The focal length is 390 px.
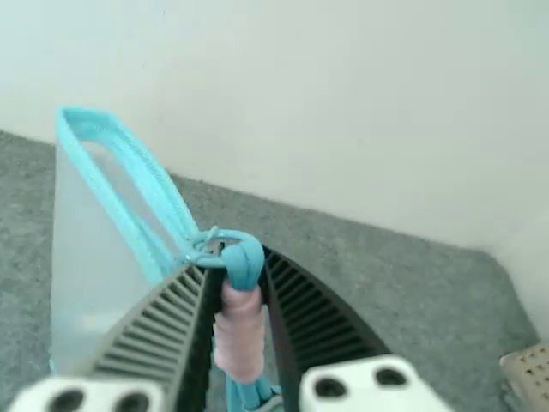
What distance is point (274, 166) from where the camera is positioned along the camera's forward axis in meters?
0.45

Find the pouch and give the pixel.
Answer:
(89, 232)

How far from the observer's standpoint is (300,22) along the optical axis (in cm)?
34.5

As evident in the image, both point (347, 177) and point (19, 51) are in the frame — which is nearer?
point (19, 51)

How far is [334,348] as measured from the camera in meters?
0.09

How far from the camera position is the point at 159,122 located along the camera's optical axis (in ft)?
1.29

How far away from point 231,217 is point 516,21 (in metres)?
0.34

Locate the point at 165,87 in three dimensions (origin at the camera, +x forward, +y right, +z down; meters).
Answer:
(0.367, -0.103, -0.116)

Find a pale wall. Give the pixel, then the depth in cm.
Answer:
(343, 104), 40.9 cm

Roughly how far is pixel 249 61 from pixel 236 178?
0.14 meters

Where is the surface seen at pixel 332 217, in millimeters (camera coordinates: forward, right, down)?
(492, 75, 9)

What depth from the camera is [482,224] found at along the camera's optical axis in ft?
1.94

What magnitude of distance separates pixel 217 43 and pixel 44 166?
0.662 feet

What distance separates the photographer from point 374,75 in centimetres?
39.1

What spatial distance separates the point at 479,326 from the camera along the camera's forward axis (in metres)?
0.49

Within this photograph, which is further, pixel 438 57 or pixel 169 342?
pixel 438 57

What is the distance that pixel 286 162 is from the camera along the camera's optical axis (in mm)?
449

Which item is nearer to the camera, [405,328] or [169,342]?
[169,342]

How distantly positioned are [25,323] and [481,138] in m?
0.50
